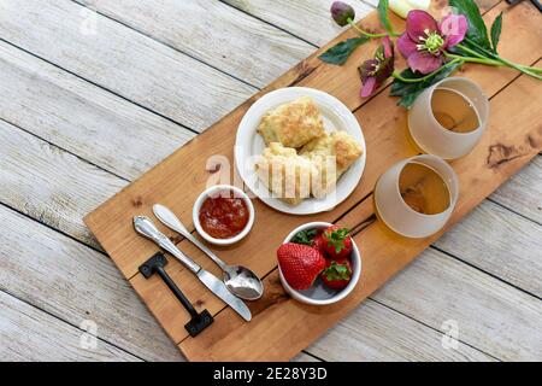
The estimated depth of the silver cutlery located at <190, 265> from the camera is 113.9 cm.
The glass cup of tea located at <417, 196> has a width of 9.5 cm.
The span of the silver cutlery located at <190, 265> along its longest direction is 19.0 cm.
